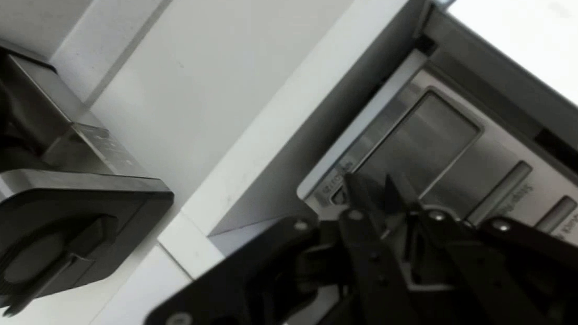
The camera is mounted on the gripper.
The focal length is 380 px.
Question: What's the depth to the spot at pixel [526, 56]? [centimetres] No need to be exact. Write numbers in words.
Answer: twelve centimetres

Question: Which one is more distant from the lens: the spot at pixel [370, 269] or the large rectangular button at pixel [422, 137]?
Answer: the large rectangular button at pixel [422, 137]

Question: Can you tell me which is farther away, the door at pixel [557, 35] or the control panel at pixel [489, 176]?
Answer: the control panel

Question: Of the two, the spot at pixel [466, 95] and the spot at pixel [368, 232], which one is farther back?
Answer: the spot at pixel [466, 95]

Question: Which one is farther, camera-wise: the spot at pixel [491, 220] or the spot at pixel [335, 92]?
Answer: the spot at pixel [335, 92]

